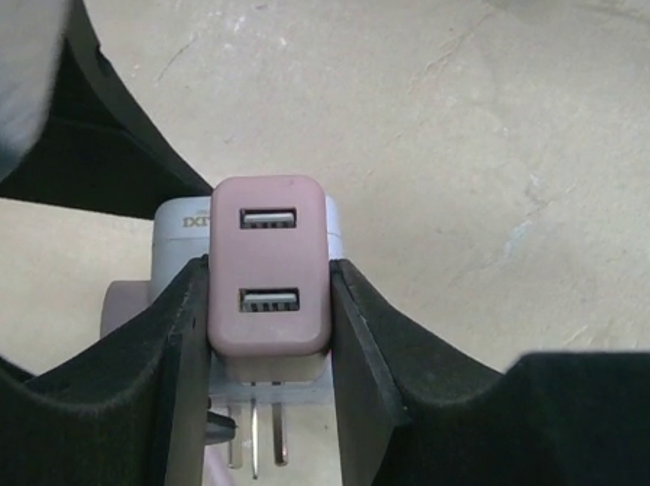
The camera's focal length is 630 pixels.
Query: Length of the pink USB plug?
Result: 45 millimeters.
Query: Quick check: width of the pink USB plug?
Result: 25 millimeters.
